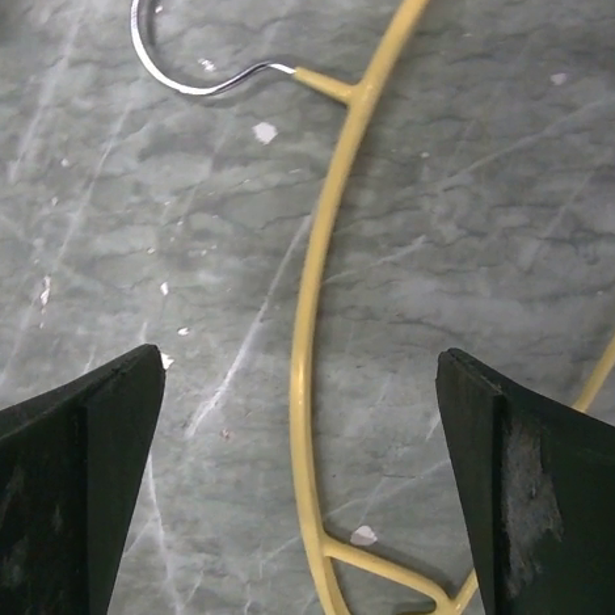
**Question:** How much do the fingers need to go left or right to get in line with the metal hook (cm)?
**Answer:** left by 5.5

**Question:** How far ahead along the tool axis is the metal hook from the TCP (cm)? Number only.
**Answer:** 9.3

